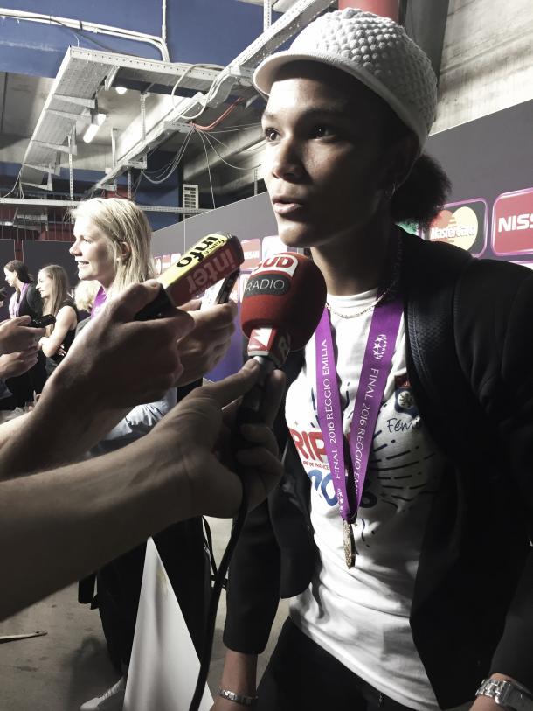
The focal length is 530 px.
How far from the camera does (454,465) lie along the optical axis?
2.40 feet

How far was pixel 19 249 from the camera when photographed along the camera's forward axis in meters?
12.2

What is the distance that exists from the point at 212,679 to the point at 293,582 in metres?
1.17

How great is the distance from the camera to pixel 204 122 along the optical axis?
6.78 meters

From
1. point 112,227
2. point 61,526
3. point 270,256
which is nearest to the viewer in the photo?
point 61,526

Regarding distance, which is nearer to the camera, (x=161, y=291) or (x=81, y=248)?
(x=161, y=291)

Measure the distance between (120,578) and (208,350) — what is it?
4.25 ft

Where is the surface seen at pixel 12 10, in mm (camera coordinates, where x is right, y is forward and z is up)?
(-1676, 3525, 2279)

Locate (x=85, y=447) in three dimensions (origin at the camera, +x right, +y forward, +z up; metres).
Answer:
(-0.22, 0.66, -0.11)

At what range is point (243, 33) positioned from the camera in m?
4.04

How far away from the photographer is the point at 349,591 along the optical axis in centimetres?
85

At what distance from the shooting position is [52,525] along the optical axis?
0.34 metres

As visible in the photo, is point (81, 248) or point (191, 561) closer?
point (191, 561)

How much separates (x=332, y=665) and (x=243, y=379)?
0.61 m

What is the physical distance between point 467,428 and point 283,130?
50 centimetres

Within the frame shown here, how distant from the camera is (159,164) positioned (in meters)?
9.40

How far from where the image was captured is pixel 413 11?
11.5 feet

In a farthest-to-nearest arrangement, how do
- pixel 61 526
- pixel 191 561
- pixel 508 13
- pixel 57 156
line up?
pixel 57 156 → pixel 508 13 → pixel 191 561 → pixel 61 526

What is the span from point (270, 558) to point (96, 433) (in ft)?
1.55

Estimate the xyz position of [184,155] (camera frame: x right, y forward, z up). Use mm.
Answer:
(-1445, 9445, 3540)

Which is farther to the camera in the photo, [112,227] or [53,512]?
[112,227]

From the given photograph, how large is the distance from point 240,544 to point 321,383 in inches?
14.1

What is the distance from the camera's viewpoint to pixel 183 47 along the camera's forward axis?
396 cm
